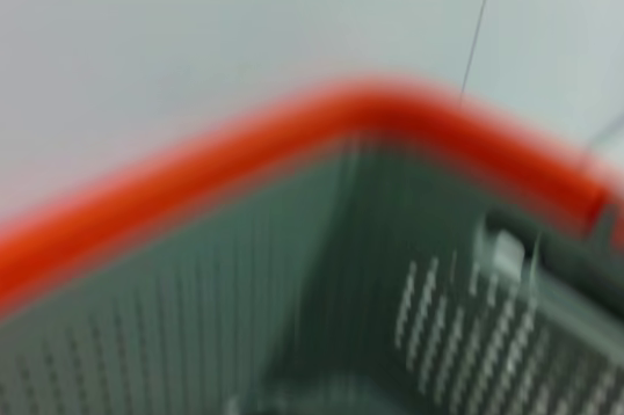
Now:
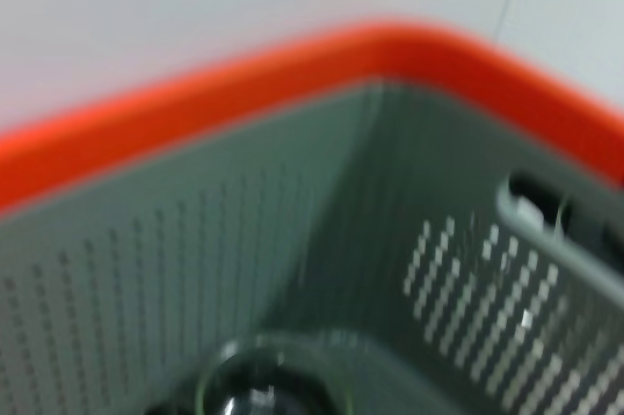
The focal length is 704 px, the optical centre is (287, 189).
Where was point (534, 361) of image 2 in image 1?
[520, 405]
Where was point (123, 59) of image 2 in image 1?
[116, 152]
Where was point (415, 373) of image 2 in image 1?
out of view
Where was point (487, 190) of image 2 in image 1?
[461, 245]
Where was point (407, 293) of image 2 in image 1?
[398, 346]
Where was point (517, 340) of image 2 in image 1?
[503, 385]
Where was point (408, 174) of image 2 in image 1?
[388, 234]
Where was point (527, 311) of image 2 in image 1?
[509, 357]
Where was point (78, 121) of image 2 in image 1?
[77, 210]
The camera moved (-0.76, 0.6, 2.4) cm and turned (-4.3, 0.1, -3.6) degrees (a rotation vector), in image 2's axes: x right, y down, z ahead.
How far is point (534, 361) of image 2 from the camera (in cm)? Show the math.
Same point in image 1: (520, 405)
Lens distortion: small
Without the rotation = (520, 405) rotated by (4.3, -0.1, 3.6) degrees = (502, 362)
Disparity in x = 502 - 534 = -32 px
Pixels from centre = 502 - 287 = 215 px
Depth = (focal length · move right - pixels from centre · move ahead) / disparity = (704 · (-0.76) - 215 · 2.4) / (-32) = (-535.04 - 516) / (-32) = -1051.04 / (-32) = 32.8 cm
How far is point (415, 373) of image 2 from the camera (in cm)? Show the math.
Same point in image 1: out of view, so can't triangulate
Depth by eye ≈ 39.3 cm
